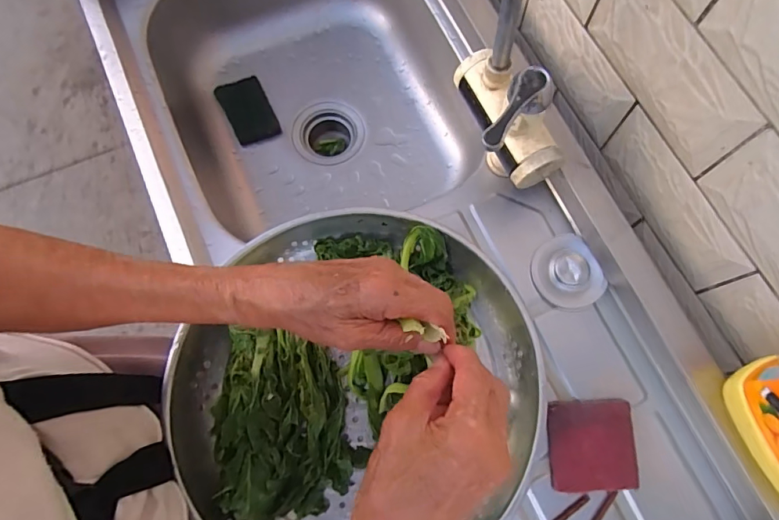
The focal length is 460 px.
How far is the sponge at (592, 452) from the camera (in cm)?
46.4
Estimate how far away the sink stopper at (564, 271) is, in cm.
51.2
